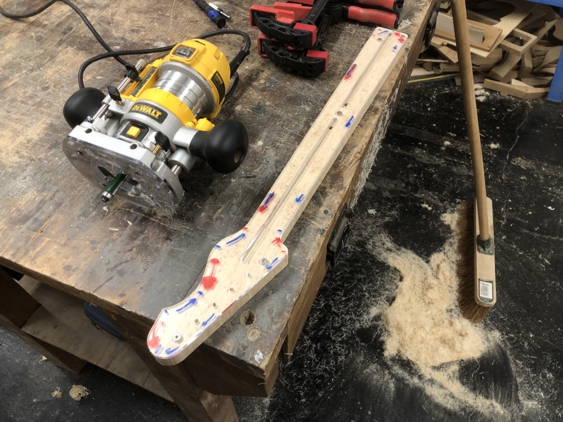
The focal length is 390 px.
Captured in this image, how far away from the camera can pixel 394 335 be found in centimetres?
135

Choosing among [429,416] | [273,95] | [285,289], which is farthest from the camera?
[429,416]

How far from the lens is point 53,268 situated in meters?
0.66

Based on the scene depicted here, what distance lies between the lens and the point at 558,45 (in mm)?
1954

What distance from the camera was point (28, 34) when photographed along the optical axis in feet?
3.30

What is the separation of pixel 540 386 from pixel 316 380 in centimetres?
71

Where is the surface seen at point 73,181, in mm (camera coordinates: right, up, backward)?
(-407, 58, -771)

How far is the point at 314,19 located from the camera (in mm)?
902

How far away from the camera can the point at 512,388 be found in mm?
1253

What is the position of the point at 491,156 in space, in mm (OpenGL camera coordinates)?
(946, 247, -1771)

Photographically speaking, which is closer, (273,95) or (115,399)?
(273,95)

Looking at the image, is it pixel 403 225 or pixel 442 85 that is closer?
pixel 403 225

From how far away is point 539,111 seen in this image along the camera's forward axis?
1.92 meters

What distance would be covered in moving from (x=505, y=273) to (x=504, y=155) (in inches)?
23.4

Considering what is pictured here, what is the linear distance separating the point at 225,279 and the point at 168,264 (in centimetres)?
14

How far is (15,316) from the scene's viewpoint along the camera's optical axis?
1.10 meters

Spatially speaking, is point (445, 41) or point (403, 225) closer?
point (403, 225)

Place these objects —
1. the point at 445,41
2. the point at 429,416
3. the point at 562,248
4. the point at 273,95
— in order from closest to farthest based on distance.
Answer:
the point at 273,95
the point at 429,416
the point at 562,248
the point at 445,41

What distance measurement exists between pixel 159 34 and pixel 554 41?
1986mm

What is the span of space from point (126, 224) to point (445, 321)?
3.66ft

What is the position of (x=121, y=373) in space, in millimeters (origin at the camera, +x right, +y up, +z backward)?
(-471, -481, -1161)

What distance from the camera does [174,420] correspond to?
128 cm

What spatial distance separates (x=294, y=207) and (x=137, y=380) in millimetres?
829
